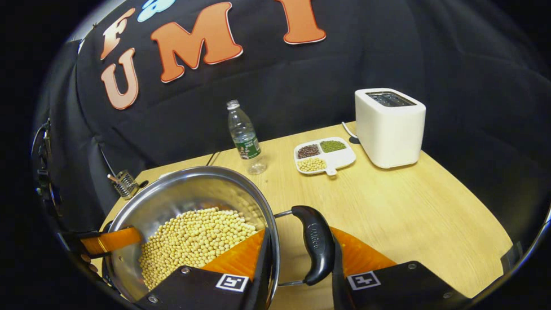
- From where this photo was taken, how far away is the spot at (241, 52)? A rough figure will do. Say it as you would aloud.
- Five hundred twenty-seven millimetres
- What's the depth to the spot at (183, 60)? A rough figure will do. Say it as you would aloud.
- Five hundred eighteen millimetres
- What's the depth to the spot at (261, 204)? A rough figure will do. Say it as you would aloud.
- One hundred fifty-one millimetres
